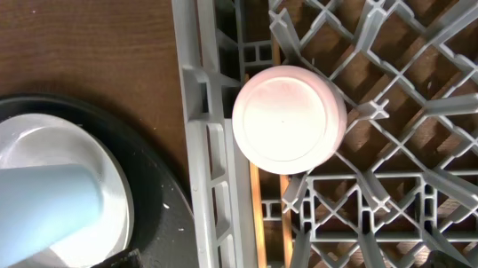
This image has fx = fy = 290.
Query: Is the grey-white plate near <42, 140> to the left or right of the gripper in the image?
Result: left
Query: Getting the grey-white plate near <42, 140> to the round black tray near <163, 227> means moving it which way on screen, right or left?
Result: right
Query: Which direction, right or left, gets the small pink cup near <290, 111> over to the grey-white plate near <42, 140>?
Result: left
